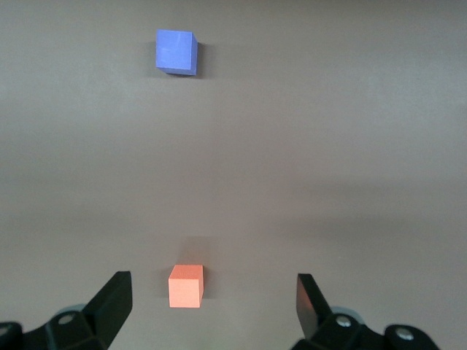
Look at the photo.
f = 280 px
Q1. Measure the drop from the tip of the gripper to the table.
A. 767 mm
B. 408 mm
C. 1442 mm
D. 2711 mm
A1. B

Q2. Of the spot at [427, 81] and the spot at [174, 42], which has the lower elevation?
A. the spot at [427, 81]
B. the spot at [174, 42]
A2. A

